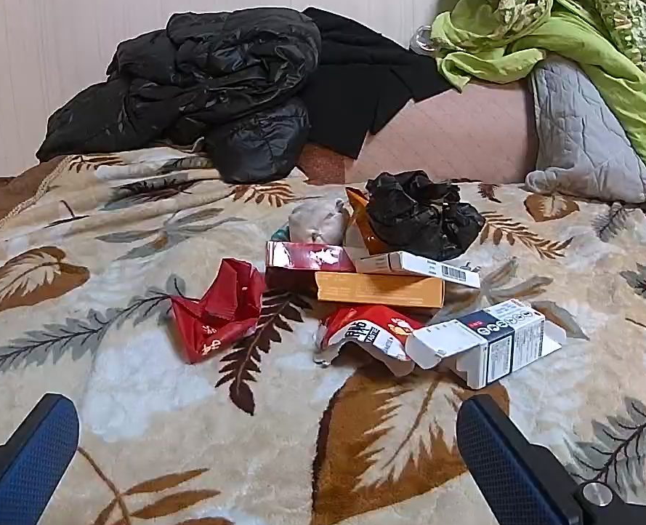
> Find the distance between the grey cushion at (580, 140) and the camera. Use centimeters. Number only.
68.5
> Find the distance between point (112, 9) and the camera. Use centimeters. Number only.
83.5
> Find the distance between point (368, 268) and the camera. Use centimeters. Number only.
35.4
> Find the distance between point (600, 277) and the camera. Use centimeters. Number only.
44.3
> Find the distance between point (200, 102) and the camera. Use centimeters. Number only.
67.6
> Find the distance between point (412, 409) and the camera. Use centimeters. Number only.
26.8
